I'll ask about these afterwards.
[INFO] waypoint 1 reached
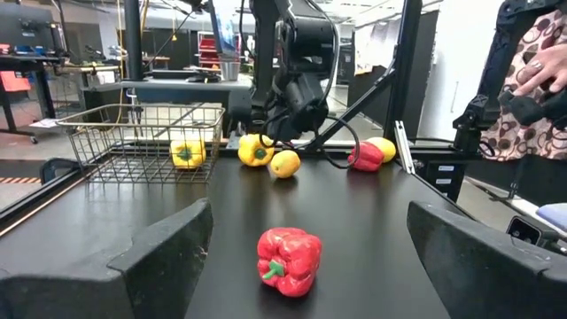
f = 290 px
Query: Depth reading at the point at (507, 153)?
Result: It's 265.7 centimetres away.
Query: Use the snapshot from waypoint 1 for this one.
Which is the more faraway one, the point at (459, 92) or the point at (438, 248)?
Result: The point at (459, 92) is further away.
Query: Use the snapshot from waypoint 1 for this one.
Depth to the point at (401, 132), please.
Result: The point at (401, 132) sits about 73.9 centimetres away.
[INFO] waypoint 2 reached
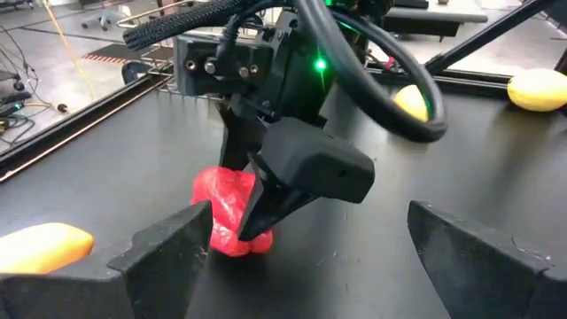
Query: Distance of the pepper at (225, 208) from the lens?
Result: Estimated at 22.9 centimetres.
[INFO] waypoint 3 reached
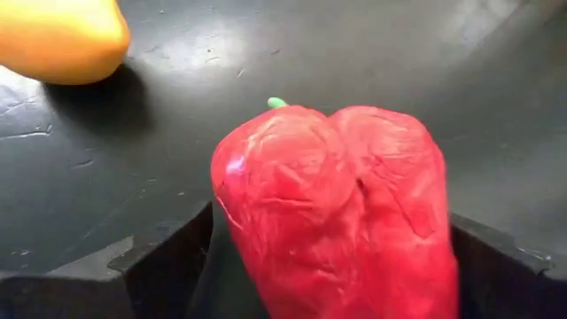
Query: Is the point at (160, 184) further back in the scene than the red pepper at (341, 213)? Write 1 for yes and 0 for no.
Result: 1
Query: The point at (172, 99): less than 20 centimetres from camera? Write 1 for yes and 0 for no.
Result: 1
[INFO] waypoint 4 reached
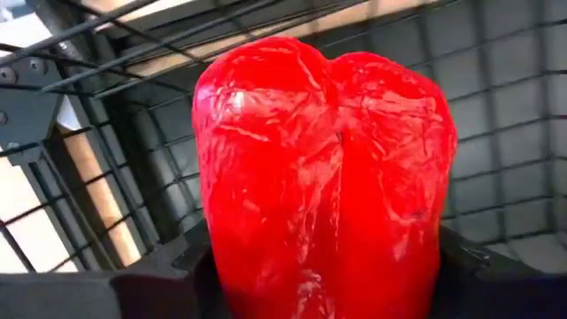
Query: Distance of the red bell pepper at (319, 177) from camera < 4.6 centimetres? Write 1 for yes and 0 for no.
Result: 0
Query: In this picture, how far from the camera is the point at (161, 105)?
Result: That's 18.8 centimetres.
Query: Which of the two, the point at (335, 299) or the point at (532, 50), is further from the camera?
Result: The point at (532, 50) is the farther one.
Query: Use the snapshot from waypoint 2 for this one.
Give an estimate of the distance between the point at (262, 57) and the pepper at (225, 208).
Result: Best guess: 11.9 centimetres.
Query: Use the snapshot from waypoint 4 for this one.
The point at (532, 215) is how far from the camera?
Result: Depth: 18.4 centimetres.
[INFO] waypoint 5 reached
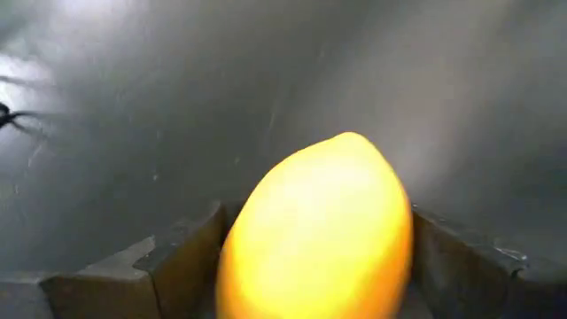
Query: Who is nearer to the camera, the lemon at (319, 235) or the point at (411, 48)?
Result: The lemon at (319, 235) sits closer.
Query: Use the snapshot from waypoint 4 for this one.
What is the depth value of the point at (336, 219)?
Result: The camera is 6.2 centimetres from the point at (336, 219).
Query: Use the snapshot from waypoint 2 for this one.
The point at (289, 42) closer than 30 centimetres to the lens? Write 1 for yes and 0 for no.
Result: 1
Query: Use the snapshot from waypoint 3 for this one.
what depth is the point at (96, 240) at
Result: Depth: 11.0 centimetres.
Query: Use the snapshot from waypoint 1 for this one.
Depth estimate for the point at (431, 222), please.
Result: Approximately 9.2 centimetres.
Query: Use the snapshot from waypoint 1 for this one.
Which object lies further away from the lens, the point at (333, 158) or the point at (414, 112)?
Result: Farther: the point at (414, 112)
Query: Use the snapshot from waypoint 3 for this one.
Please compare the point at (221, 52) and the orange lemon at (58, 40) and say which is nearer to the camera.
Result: The orange lemon at (58, 40), I think.
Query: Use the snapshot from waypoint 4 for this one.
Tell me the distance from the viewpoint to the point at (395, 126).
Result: Roughly 6.0 centimetres from the viewpoint.
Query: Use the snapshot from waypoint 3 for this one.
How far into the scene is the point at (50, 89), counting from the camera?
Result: Somewhere near 14.4 centimetres.
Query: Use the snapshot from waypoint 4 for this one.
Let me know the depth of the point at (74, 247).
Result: I'd say 20.9 centimetres.
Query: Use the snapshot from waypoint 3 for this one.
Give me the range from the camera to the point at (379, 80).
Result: The camera is 16.0 centimetres from the point at (379, 80).
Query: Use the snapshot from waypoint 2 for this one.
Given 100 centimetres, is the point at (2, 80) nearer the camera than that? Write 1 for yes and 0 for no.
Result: 0
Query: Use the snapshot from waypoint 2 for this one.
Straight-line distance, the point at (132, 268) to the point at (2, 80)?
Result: About 274.9 centimetres apart.
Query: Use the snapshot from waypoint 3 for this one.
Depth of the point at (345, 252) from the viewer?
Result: Looks like 7.4 centimetres.
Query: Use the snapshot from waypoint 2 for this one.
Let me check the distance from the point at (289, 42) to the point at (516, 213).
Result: That's roughly 31.6 centimetres.
